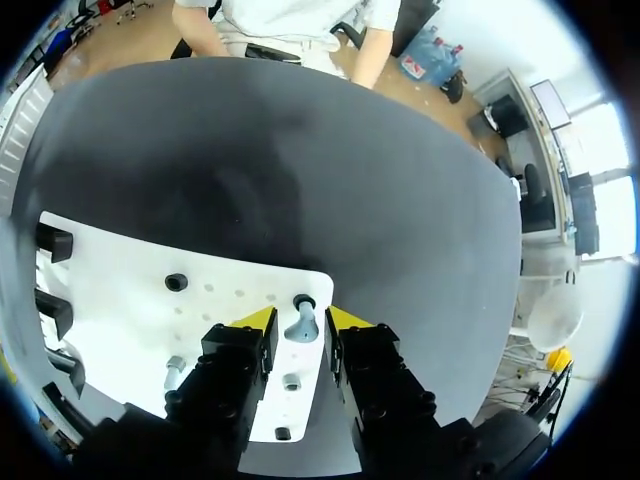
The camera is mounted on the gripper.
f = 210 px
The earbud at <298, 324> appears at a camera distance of 10.1 cm.
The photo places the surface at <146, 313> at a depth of 10.4 cm.
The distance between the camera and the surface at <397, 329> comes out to 15.5 cm.
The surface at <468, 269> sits 18.4 cm from the camera.
